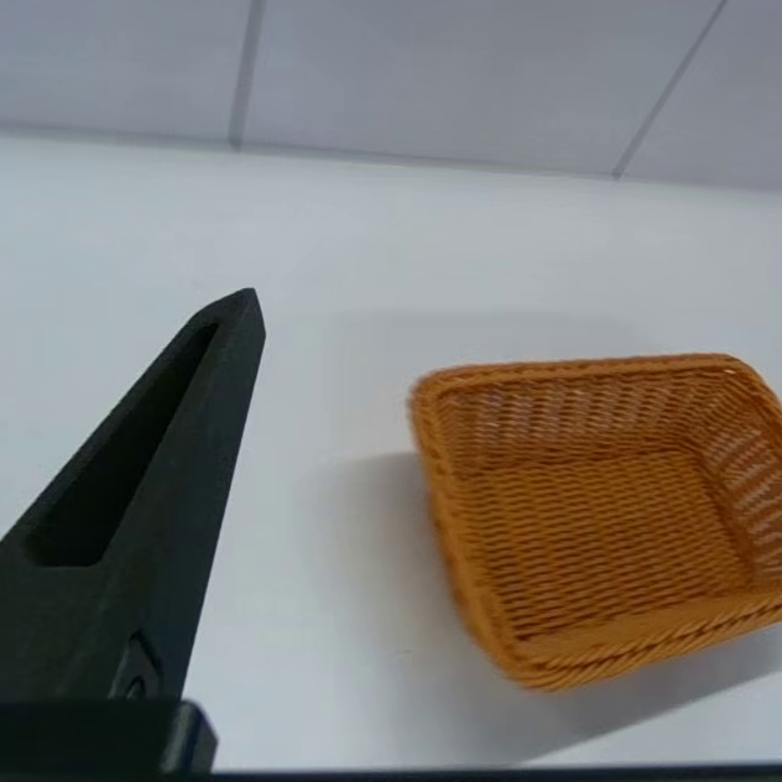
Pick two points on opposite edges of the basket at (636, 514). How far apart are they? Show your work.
Actual span ≈ 18.9 cm
Edge pixels: (599, 360), (679, 653)
Apparent span = √((679 − 599)² + (653 − 360)²) = 304 px
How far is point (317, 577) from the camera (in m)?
0.475
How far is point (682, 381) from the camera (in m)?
0.569
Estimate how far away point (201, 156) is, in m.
0.650
